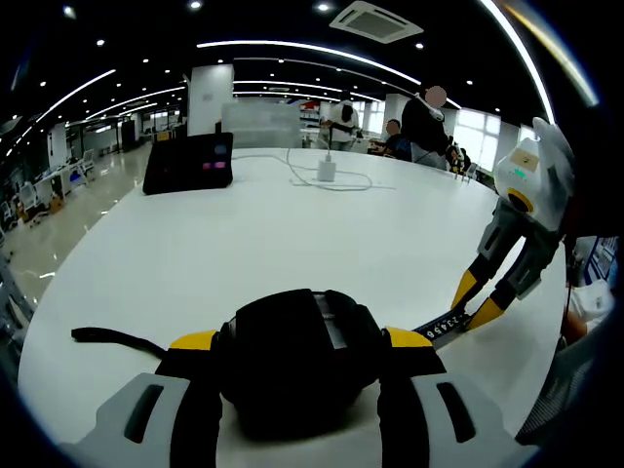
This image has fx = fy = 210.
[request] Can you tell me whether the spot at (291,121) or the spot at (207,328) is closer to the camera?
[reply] The spot at (207,328).
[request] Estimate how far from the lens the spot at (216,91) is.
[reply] 3.49 m.
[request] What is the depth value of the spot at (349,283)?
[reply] 0.22 m.
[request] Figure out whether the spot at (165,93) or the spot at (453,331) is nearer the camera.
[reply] The spot at (453,331).
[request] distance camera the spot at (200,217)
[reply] 0.31 m.
